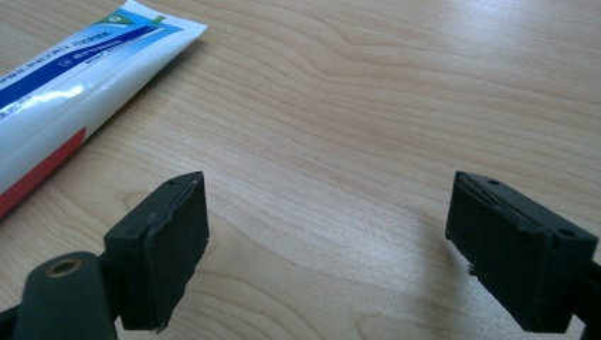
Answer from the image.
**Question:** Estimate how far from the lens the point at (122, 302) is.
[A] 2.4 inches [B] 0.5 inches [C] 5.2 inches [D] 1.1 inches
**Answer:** A

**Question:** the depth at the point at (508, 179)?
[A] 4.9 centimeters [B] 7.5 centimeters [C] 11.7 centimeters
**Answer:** C

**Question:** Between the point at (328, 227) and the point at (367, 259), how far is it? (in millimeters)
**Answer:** 18 millimeters

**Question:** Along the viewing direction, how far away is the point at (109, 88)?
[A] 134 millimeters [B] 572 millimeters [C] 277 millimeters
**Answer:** A

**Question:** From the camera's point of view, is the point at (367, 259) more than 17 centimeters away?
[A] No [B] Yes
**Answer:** A

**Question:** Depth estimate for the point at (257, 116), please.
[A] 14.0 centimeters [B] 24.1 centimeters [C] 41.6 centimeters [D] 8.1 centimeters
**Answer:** A

